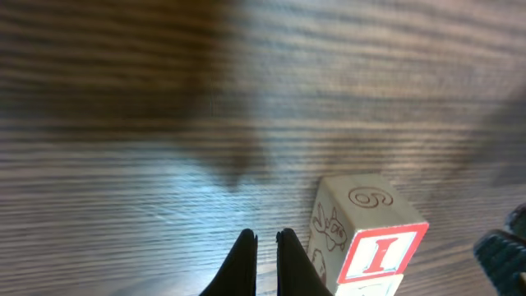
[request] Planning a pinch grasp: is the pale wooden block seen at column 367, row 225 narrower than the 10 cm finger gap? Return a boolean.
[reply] True
